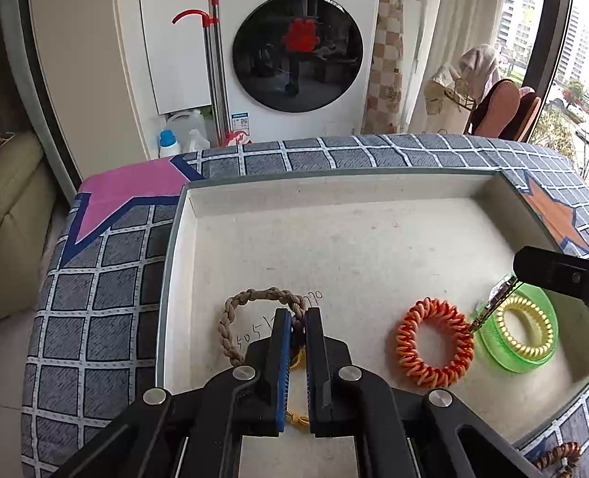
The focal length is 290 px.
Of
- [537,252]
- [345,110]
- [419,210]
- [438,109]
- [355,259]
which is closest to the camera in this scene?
[537,252]

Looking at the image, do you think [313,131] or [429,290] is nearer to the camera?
[429,290]

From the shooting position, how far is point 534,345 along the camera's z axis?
0.139 metres

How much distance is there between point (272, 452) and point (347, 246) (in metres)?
0.143

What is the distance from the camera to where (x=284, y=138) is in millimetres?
1171

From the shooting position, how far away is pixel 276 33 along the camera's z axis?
32.41 inches

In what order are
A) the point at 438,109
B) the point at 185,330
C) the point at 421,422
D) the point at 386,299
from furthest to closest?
the point at 438,109
the point at 386,299
the point at 185,330
the point at 421,422

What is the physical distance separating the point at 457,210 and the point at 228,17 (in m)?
0.954

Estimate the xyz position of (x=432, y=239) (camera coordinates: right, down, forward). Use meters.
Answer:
(0.110, 0.000, 0.211)

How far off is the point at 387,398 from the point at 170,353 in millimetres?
106

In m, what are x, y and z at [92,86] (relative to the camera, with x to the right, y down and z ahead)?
(-0.547, -0.414, 0.556)

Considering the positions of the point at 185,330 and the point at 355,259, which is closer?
the point at 185,330

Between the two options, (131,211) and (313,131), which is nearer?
(131,211)

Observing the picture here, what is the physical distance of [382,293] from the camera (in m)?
0.178

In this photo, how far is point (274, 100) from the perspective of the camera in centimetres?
102.6

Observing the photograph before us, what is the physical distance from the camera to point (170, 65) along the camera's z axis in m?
0.841

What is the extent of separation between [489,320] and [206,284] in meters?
0.185

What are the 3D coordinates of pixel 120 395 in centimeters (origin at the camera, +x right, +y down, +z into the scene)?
(-10.4, 9.2, 13.0)

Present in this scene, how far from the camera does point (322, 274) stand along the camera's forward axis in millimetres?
187

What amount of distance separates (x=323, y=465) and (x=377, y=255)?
0.141m

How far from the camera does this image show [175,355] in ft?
0.431

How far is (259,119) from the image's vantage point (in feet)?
3.540

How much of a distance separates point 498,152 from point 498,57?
0.660 meters
